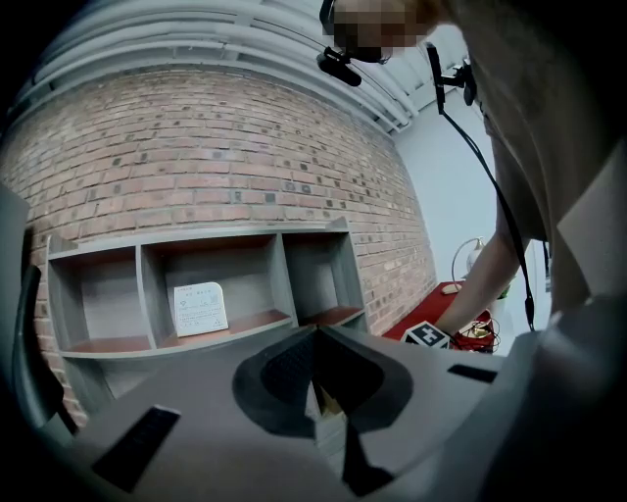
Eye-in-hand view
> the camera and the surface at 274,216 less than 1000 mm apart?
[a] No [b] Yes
[b]
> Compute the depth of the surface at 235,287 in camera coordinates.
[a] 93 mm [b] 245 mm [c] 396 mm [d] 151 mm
[c]
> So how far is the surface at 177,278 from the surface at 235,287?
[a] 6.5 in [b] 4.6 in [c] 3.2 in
[a]
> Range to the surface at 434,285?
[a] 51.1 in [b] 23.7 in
[a]
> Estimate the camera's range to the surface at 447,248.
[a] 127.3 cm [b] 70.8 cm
[a]
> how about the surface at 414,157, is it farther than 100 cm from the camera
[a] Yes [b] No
[a]
